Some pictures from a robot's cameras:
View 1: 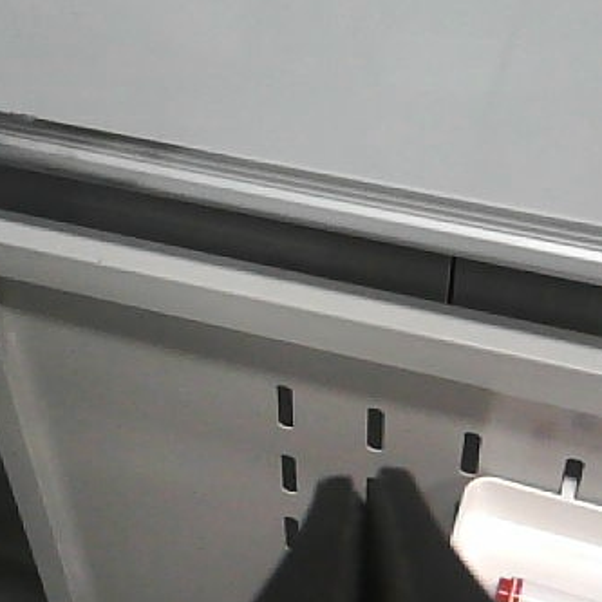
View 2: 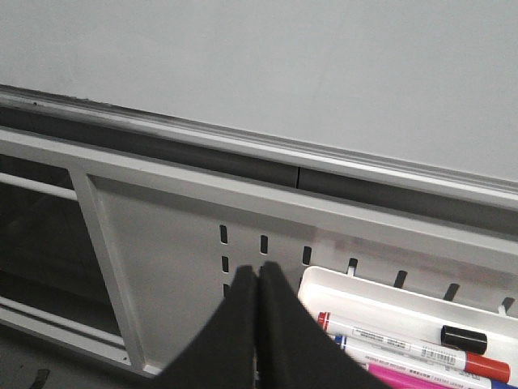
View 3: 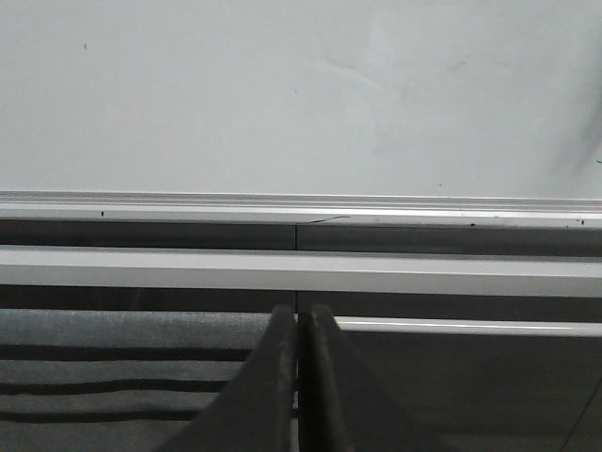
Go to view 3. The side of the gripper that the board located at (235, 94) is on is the left.
